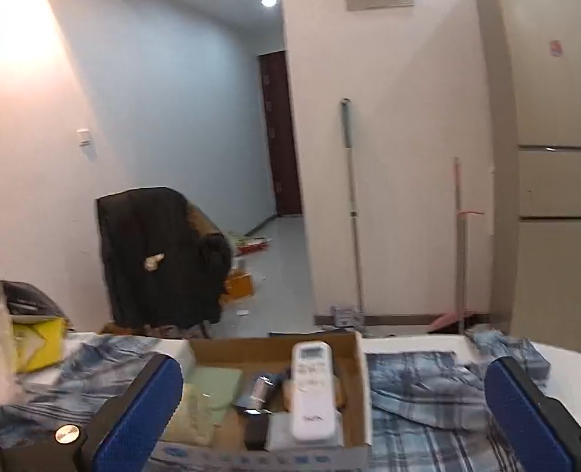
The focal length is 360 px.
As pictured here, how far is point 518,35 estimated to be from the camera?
870mm

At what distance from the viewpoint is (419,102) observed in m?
1.488

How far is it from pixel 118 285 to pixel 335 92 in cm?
136.6

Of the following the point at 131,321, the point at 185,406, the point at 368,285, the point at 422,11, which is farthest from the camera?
the point at 368,285

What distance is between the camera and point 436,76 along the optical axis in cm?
142.5

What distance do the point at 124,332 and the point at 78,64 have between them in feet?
5.322

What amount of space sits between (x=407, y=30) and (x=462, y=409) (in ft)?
5.348

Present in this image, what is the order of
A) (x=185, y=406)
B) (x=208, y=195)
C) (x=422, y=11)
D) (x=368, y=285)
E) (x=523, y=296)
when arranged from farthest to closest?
(x=208, y=195) → (x=368, y=285) → (x=422, y=11) → (x=523, y=296) → (x=185, y=406)

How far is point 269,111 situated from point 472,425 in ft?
14.817

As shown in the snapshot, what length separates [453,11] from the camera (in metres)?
1.300

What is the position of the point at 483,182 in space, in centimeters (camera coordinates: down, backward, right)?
(-26.1, -147.5, 88.4)

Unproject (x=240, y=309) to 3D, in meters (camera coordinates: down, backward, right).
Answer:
(0.477, -2.296, -0.328)

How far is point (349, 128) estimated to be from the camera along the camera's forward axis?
162.6cm

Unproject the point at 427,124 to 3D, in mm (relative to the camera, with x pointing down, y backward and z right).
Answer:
(-519, -1500, 614)

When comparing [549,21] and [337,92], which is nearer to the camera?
[549,21]

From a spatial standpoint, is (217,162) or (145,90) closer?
(145,90)

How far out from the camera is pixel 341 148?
5.463ft

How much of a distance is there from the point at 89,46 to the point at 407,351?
2.425 meters

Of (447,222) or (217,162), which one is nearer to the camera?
(447,222)

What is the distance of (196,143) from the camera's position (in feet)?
10.076

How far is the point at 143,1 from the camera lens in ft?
7.230

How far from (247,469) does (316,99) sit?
1.622 m

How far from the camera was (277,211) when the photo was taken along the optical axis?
15.562 ft
